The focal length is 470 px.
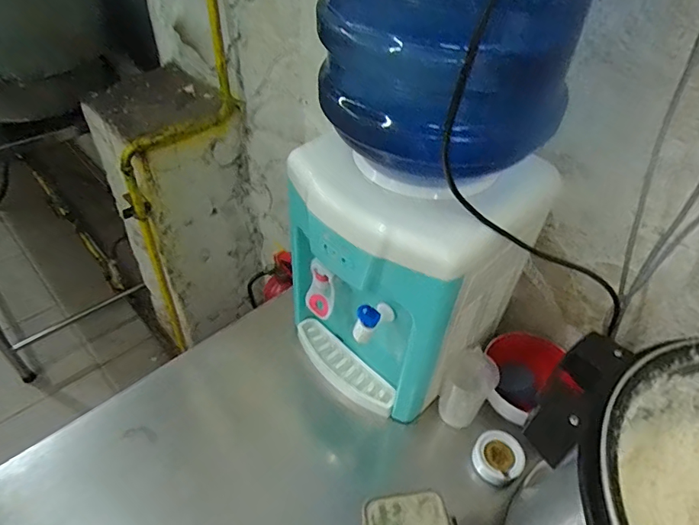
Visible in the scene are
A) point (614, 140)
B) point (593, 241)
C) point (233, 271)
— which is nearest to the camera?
point (614, 140)

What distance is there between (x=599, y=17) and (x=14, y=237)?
2.511 metres

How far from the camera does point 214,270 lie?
1.414 meters

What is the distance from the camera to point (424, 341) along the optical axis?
60.2 centimetres

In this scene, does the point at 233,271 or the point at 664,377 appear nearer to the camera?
the point at 664,377

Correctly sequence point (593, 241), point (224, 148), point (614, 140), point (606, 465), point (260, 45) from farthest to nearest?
point (224, 148) → point (260, 45) → point (593, 241) → point (614, 140) → point (606, 465)

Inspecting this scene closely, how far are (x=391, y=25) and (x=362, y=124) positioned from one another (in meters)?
0.098

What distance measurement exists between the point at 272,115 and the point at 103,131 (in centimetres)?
42.6

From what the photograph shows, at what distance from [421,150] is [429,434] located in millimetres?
487

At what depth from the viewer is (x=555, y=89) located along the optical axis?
451 mm

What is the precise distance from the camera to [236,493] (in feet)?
2.146

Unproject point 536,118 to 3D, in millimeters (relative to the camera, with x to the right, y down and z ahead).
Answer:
(186, -143, 466)

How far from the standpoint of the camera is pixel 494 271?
0.601 metres

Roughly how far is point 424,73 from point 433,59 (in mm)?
18

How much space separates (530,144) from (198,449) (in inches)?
23.54

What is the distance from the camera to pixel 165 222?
122.2 cm

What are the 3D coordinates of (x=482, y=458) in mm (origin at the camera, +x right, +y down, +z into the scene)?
(192, 282, 677)

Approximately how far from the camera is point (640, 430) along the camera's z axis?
53.2cm

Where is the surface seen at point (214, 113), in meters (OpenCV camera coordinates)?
(-0.321, -0.355, 1.120)

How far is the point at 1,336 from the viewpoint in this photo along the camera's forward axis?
1.651 metres

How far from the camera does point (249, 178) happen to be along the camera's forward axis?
1.275 metres

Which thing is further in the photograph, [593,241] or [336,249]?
[593,241]

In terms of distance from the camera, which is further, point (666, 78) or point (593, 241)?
point (593, 241)
